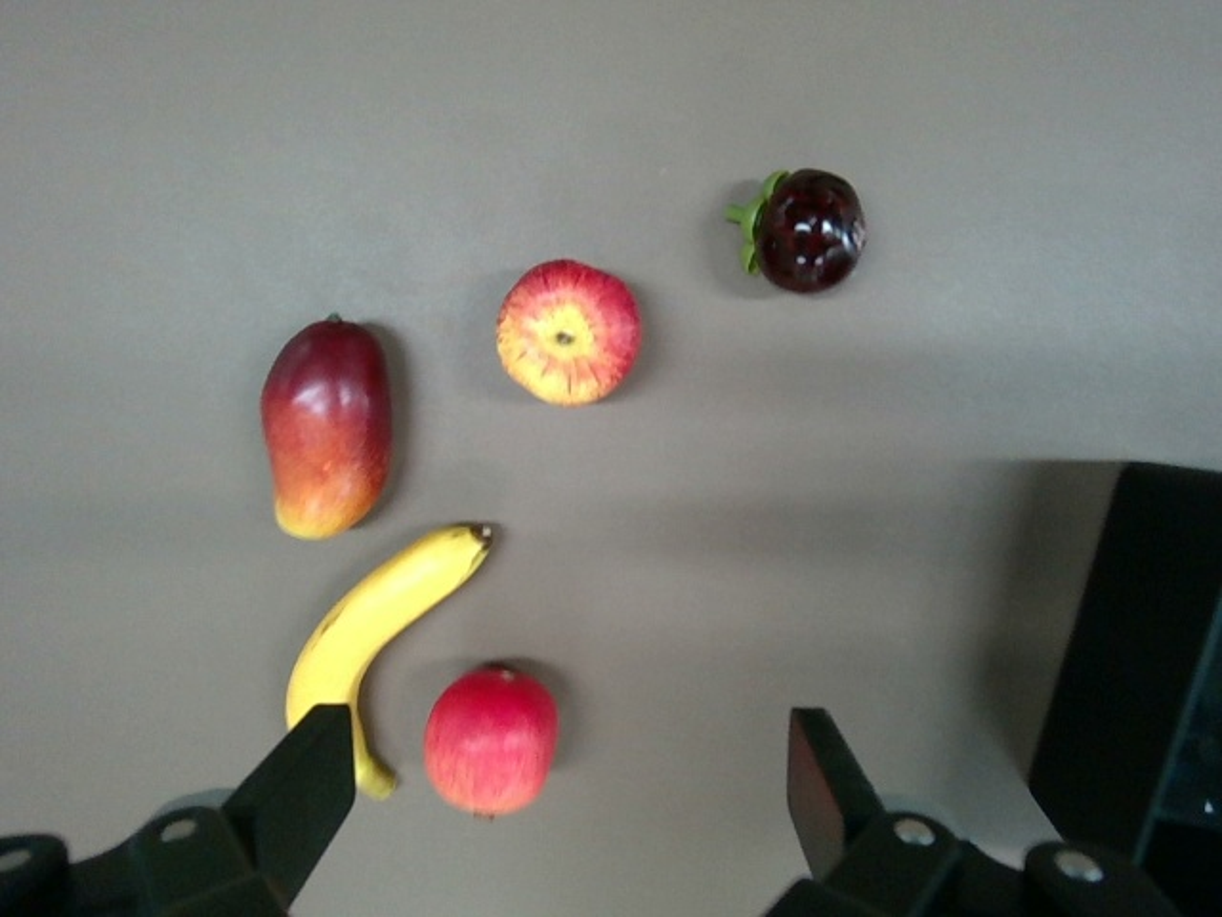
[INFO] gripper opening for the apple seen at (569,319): 7.0 cm
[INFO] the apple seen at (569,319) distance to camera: 36.3 cm
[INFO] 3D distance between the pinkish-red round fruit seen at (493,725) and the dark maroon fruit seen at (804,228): 30.6 cm
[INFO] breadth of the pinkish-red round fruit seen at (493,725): 7.2 cm
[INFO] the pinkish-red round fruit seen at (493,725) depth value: 40.2 cm
